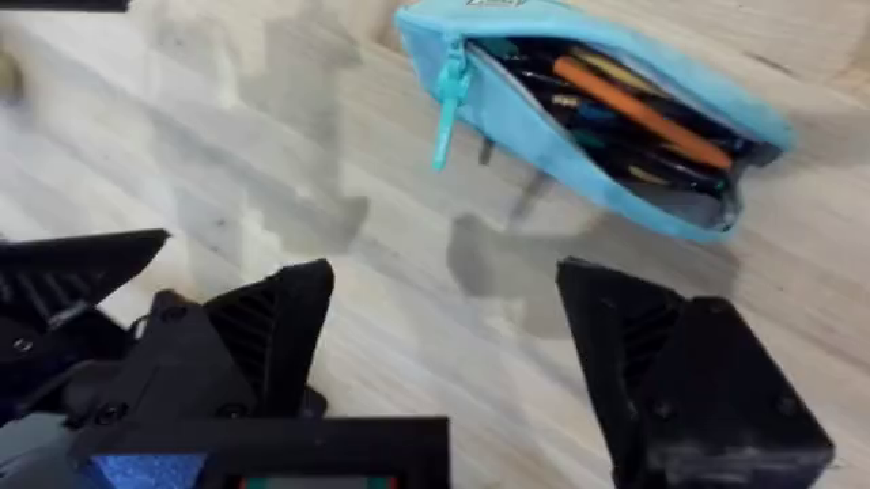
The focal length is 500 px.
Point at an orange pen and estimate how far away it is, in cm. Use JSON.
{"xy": [639, 109], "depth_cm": 28.3}
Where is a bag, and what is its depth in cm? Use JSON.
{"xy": [598, 114], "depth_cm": 29.5}
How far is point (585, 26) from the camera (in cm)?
23.3
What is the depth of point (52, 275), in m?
0.205
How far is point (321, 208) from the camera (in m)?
0.413
